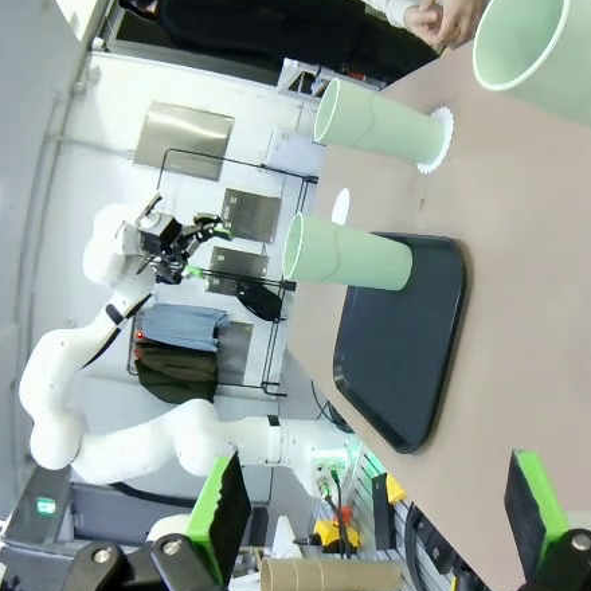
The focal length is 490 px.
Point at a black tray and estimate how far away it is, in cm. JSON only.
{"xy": [395, 337], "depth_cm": 65.6}
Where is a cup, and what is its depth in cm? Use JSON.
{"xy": [556, 51], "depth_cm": 19.7}
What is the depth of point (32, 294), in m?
3.60
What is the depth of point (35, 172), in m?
3.18
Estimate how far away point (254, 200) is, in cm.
418.6
